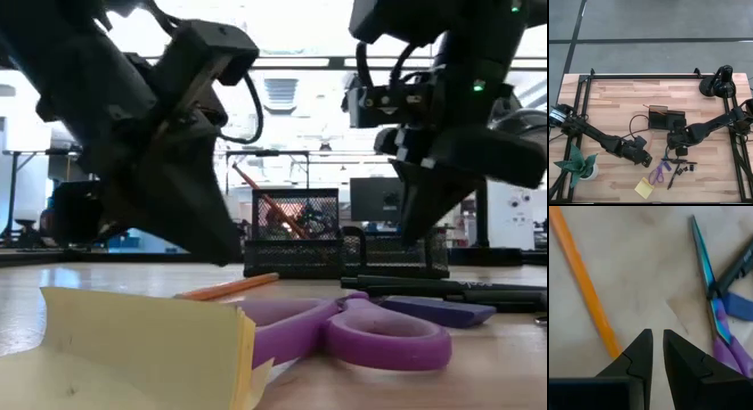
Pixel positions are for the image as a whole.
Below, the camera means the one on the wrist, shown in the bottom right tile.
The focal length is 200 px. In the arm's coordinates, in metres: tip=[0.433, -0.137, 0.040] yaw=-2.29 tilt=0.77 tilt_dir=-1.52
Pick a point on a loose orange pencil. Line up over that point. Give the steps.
Loose orange pencil: at (580, 274)
Spot straight below the gripper: (634, 337)
Gap right in the picture ≈ -0.037 m
Gap up in the picture ≈ 0.036 m
Picture right, in the arm's axes = (cos(yaw), sin(yaw)) = (cos(-2.29), sin(-2.29)) = (-0.659, -0.752)
Picture up, in the arm's axes = (-sin(yaw), cos(yaw)) = (0.752, -0.659)
Move = gap right · picture right + gap up · picture up = -0.037 · (-0.659, -0.752) + 0.036 · (0.752, -0.659) = (0.051, 0.004) m
Goal = tip + move = (0.433, -0.137) + (0.051, 0.004) = (0.484, -0.133) m
Distance to move = √(0.051² + 0.004²) = 0.051 m
Lined up before moving (within 0.02 m)? 0.051 ≥ 0.02, so no
